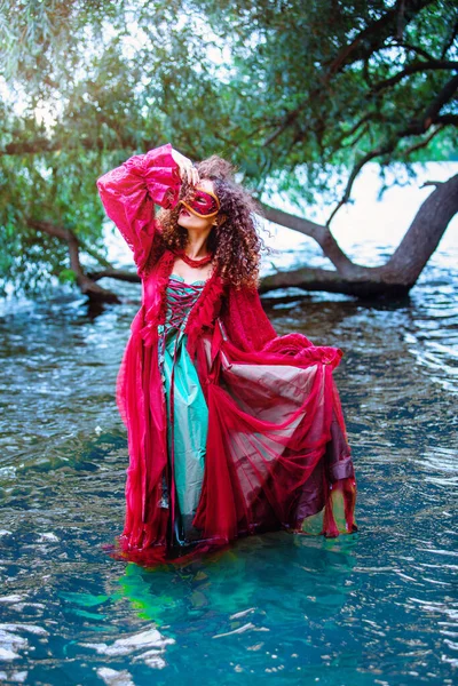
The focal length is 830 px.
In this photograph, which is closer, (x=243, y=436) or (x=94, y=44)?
(x=243, y=436)

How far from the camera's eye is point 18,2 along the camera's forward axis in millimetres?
7520

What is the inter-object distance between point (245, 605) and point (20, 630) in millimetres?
844

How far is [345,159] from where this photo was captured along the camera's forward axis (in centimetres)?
1063

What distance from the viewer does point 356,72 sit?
9.42m

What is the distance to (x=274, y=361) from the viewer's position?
145 inches

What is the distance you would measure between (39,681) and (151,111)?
6900 mm

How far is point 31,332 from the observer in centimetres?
919

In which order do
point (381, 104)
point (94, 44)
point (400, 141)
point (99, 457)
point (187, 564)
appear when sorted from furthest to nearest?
1. point (400, 141)
2. point (381, 104)
3. point (94, 44)
4. point (99, 457)
5. point (187, 564)

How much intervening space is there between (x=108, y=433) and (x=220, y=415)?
212 centimetres

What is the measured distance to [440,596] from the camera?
3186 millimetres

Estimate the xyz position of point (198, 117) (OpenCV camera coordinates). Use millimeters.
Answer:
(-323, -2408, 8812)

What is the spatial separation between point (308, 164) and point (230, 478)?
712 cm

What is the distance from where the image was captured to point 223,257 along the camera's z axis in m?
3.58

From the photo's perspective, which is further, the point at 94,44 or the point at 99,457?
the point at 94,44

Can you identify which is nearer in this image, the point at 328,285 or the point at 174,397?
the point at 174,397

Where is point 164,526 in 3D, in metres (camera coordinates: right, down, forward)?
(-0.28, 0.79, 3.57)

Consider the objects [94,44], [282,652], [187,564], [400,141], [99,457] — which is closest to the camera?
[282,652]

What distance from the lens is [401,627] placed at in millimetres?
2969

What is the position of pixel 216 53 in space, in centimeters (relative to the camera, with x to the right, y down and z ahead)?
(-12, -298, 851)

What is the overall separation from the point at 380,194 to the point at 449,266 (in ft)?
5.80

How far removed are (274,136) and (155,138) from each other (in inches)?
54.8

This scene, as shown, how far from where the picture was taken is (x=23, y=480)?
185 inches
